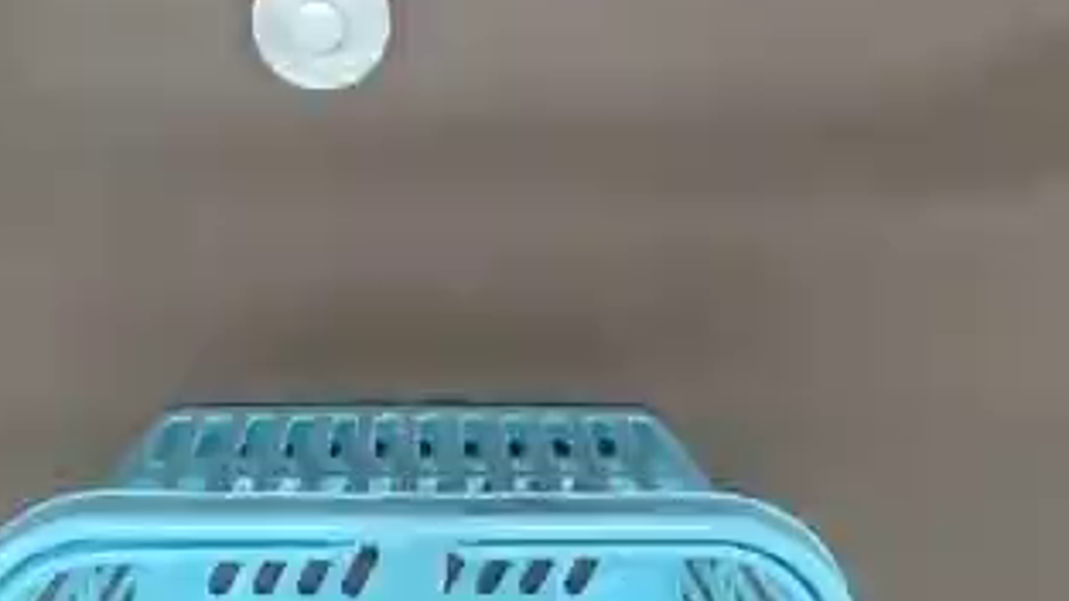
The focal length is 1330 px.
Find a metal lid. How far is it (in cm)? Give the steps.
Location: (319, 22)
Opposite edges: (251, 22), (391, 22)
Span in the image = 391 - 251 = 140 px
Actual span: about 6.0 cm
Depth = focal length * actual span / span in the image = 1330 * 6.0 / 140 = 57.0 cm
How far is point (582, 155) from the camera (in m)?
0.594
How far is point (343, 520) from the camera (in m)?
0.442
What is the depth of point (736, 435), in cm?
63.3
